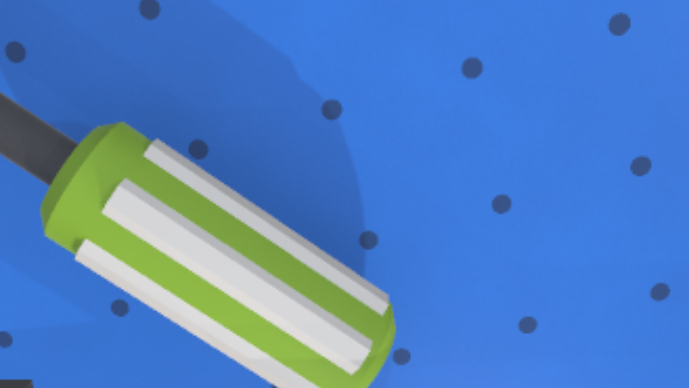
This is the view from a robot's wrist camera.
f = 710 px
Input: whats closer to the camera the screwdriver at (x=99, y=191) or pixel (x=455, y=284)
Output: The screwdriver at (x=99, y=191)
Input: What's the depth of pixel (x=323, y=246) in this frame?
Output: 149 millimetres
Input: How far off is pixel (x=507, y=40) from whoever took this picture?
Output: 140 millimetres
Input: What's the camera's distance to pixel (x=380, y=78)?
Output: 141 millimetres
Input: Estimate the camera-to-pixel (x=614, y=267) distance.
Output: 151 millimetres
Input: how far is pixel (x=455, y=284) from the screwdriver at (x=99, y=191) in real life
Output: 76 millimetres
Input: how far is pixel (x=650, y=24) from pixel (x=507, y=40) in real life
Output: 26 millimetres
